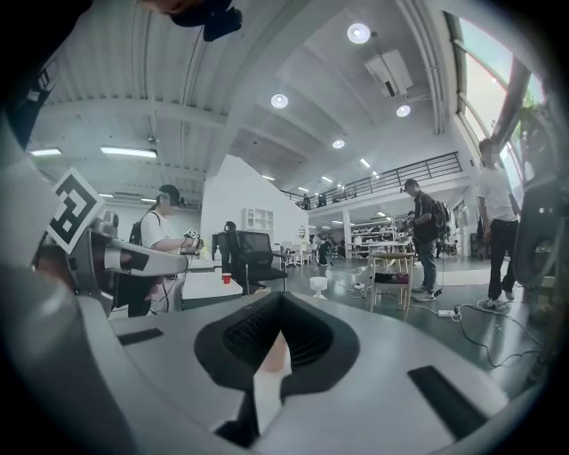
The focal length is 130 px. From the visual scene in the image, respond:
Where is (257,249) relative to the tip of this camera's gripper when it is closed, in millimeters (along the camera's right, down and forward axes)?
(-386, 295, 1821)

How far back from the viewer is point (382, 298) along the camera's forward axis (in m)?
1.47

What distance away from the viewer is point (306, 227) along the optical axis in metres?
5.48

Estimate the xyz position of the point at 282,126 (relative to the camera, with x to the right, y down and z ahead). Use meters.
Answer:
(-0.083, -4.363, 5.123)

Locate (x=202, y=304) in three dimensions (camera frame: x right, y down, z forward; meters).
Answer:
(-0.527, 0.509, 0.713)

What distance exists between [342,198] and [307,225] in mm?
2443

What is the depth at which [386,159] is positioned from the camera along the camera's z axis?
4.59 m

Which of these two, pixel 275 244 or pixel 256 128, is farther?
pixel 256 128

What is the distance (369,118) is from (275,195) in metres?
5.10

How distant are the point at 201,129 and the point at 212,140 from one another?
0.31 m

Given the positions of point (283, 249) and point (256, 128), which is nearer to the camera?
point (283, 249)

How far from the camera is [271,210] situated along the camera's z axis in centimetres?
450.8

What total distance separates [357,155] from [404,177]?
2373 mm

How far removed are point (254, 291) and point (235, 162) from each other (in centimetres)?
381.6

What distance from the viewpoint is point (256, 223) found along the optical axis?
4044 mm

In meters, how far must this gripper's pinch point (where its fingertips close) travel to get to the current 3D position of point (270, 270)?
1.74

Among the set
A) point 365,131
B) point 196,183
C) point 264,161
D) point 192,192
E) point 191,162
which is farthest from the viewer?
point 264,161

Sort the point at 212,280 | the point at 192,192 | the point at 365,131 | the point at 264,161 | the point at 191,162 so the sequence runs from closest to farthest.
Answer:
the point at 212,280, the point at 191,162, the point at 192,192, the point at 365,131, the point at 264,161

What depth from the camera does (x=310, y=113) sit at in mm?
4466

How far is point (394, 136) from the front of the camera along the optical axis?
393.1 cm

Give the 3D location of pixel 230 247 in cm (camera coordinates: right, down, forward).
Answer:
(-84.1, 34.6, 201.3)

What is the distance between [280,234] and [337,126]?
5368mm

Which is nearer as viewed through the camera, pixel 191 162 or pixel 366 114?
pixel 191 162

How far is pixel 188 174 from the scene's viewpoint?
280.7 centimetres

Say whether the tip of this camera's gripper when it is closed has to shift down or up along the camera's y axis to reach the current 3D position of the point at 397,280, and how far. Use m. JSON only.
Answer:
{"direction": "down", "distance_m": 0.466}

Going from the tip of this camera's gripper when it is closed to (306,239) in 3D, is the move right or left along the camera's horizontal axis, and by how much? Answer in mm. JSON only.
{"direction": "right", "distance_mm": 901}

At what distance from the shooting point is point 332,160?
638.7 cm
